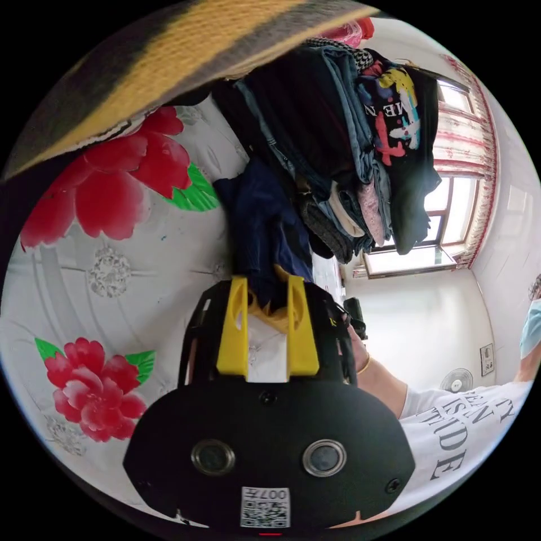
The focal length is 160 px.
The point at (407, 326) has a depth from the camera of 1650 mm.
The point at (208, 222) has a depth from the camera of 162 mm.
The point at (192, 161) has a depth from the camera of 140 mm.
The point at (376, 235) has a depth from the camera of 462 mm.
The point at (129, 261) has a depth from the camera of 87 mm.
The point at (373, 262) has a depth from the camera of 2185 mm.
